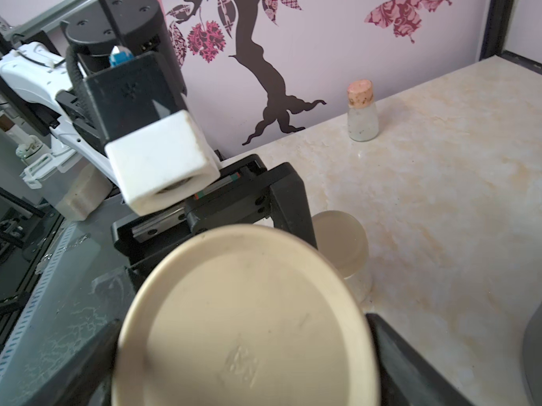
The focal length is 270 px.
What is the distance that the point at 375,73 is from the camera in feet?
2.251

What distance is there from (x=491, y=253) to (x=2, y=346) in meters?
0.920

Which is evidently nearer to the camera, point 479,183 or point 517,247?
point 517,247

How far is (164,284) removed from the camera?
0.086m

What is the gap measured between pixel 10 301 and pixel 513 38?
4.247 ft

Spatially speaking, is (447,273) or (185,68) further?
(185,68)

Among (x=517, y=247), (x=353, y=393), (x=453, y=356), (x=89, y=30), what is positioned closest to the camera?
(x=353, y=393)

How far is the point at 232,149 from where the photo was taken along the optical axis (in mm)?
780

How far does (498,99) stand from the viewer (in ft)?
1.841

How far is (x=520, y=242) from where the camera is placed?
39.5 centimetres

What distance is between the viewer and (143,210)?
0.291 feet

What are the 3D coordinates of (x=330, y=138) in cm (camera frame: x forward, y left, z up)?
(64.5, -14.0, 14.7)

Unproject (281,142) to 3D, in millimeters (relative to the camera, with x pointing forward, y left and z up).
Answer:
(696, -24, 152)

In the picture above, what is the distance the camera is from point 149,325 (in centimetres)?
8.3

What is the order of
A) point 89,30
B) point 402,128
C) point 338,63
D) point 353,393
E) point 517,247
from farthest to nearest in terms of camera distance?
point 338,63 → point 402,128 → point 517,247 → point 89,30 → point 353,393

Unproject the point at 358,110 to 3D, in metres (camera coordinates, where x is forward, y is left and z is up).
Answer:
(0.558, -0.178, 0.181)

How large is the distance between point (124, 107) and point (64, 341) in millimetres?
625

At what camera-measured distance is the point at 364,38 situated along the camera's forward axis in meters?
0.627

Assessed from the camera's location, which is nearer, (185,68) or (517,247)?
(517,247)

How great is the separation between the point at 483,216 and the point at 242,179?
42.5 cm

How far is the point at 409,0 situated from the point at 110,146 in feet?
2.418

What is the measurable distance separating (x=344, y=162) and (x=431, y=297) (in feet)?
0.938

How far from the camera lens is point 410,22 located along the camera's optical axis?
0.617m
